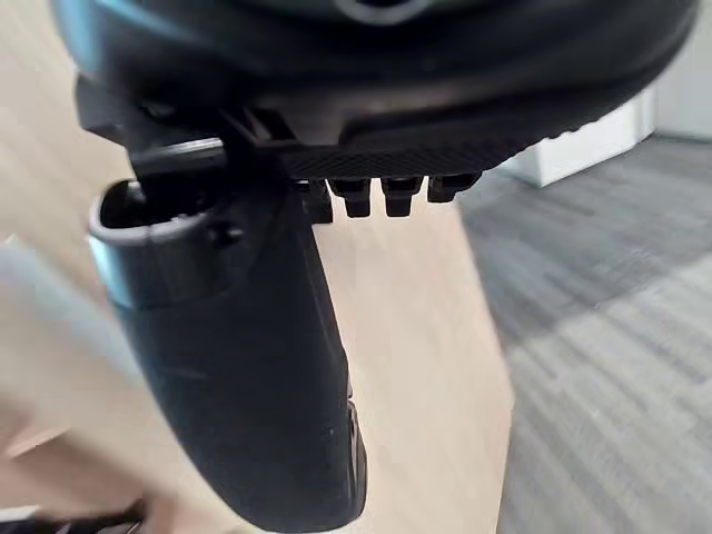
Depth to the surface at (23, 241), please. Its depth is about 136 mm.
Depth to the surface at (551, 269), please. Its depth is about 1022 mm.
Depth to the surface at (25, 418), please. Its depth is about 151 mm.
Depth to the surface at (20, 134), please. Its depth is about 136 mm.
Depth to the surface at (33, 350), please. Its depth is about 141 mm.
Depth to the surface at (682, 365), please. Its depth is about 681 mm.
